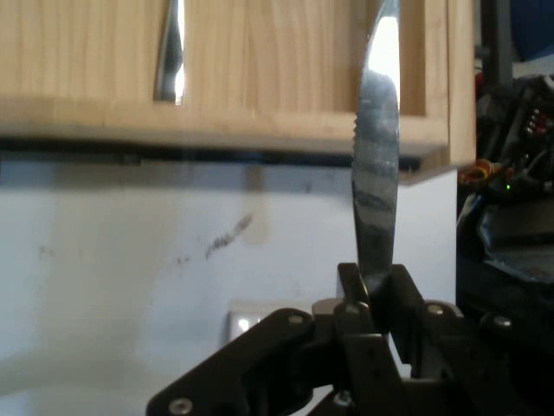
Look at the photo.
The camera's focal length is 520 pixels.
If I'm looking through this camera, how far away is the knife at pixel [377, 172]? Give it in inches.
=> The depth of the knife at pixel [377, 172] is 6.6 in.
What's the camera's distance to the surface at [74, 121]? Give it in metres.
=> Looking through the camera, the surface at [74, 121] is about 0.301 m away.
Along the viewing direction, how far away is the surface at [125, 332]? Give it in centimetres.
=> The surface at [125, 332] sits 38.3 cm from the camera.
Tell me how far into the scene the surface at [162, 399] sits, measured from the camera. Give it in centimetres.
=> The camera sees the surface at [162, 399] at a depth of 10.2 cm.
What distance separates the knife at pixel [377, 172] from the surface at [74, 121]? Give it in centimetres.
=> The distance from the knife at pixel [377, 172] to the surface at [74, 121] is 20.4 cm.
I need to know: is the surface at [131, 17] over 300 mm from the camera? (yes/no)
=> Yes
